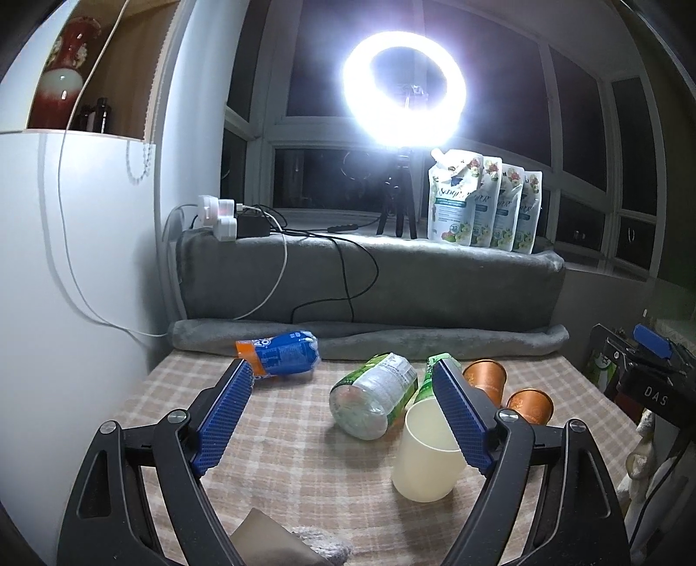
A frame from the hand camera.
Query: The spot at x=563, y=326 is how far from the cloth at x=283, y=436?
Result: About 0.618 m apart.
Query: The spot at x=336, y=138 to the spot at x=552, y=362, how far?
Result: It comes to 1.126 m.
Query: distance from camera to the blue-orange bottle?
Result: It's 0.374 m away.
Query: what is distance of the cream plastic cup to the camera
Result: Roughly 0.179 m.
